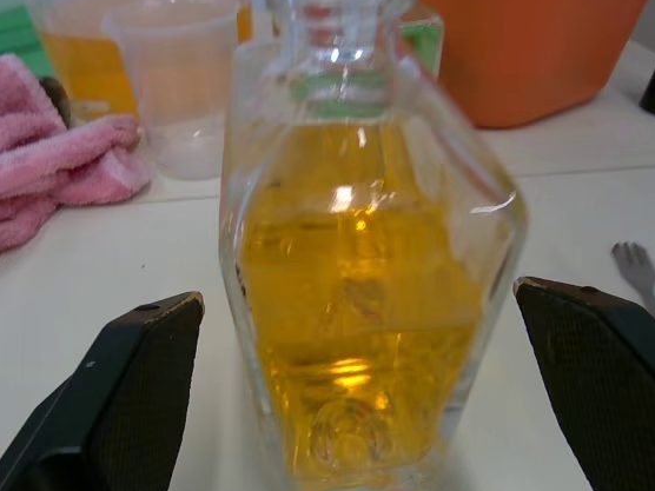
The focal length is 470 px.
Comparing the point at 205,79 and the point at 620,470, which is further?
the point at 205,79

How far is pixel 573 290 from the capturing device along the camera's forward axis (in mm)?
86

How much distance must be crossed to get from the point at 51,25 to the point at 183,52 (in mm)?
134

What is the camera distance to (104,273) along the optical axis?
0.718ft

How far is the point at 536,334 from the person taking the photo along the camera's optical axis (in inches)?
3.63

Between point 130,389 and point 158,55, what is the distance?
209mm

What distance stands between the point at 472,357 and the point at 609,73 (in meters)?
0.308

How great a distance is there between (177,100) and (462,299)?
20.4 cm

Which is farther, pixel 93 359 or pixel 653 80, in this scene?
pixel 653 80

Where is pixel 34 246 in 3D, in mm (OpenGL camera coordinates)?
(-151, -1, -234)

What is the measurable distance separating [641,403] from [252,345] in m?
0.071

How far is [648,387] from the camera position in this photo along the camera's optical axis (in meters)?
0.063

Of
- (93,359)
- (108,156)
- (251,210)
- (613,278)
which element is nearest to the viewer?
(93,359)

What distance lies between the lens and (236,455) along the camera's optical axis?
0.149m

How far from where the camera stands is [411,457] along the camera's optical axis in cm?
13.0

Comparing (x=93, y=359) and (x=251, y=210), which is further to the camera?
(x=251, y=210)

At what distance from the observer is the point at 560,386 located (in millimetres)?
84

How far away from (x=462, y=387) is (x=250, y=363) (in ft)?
0.185

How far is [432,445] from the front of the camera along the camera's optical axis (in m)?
0.131

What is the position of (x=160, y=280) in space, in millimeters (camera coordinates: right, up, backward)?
(-78, -17, -215)

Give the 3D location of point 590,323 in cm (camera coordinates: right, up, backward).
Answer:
(4.3, -1.3, -7.5)

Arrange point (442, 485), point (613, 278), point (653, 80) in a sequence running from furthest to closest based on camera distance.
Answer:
point (653, 80) > point (613, 278) > point (442, 485)

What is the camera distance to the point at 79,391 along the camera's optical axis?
6.1 centimetres
